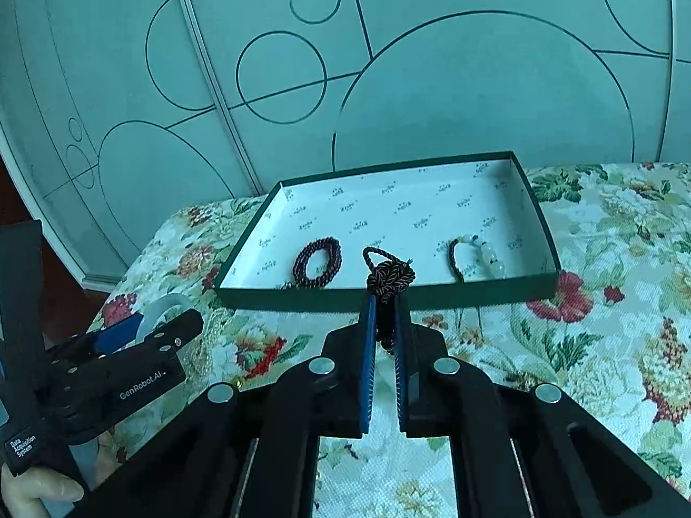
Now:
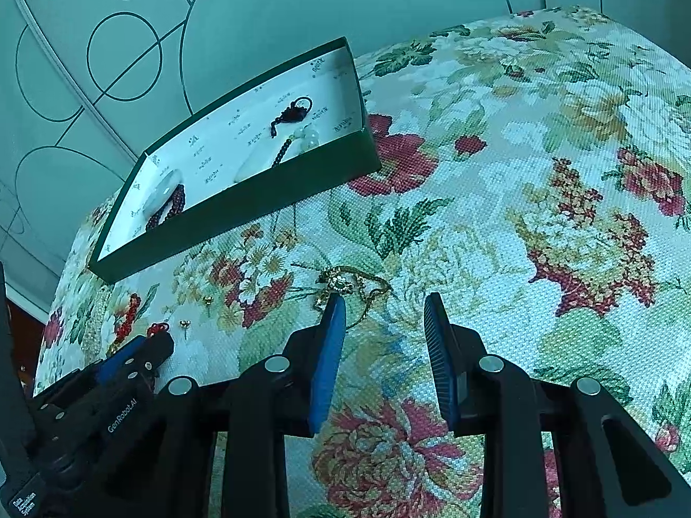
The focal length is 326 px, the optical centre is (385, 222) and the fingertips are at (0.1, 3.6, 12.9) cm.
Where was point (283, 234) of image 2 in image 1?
[469, 332]
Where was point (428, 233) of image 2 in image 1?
[586, 359]
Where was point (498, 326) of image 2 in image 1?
[622, 425]
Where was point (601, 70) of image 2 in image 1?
out of view
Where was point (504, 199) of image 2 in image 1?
[633, 342]
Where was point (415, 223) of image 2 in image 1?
[578, 350]
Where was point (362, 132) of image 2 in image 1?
[555, 275]
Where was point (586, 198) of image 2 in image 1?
[678, 350]
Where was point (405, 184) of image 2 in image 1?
[571, 316]
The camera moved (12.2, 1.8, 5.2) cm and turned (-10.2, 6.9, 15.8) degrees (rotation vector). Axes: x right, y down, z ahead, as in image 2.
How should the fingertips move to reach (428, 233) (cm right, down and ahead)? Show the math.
In image 1: (586, 359)
Lens distortion: too large to triangulate
Estimated depth ~ 17.4 cm
Right of the camera = (x - centre x) * depth / focal length = (428 - 385) * 17.4 / 326 = 2.3 cm
Down from the camera = (y - centre y) * depth / focal length = (233 - 222) * 17.4 / 326 = 0.6 cm
Offset = (right, down, depth) - fingertips = (2.3, 0.6, 17.4) - (0.1, 3.6, 12.9) = (2.2, -3.0, 4.5) cm
Between the fingers? no
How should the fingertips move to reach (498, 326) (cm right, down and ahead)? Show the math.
In image 1: (622, 425)
Lens distortion: too large to triangulate
Estimated depth ~ 13.1 cm
Right of the camera ~ 4.9 cm
Down from the camera ~ 4.5 cm
Offset = (right, down, depth) - fingertips = (4.9, 4.5, 13.1) - (0.1, 3.6, 12.9) = (4.8, 0.9, 0.2) cm
Between the fingers? maybe
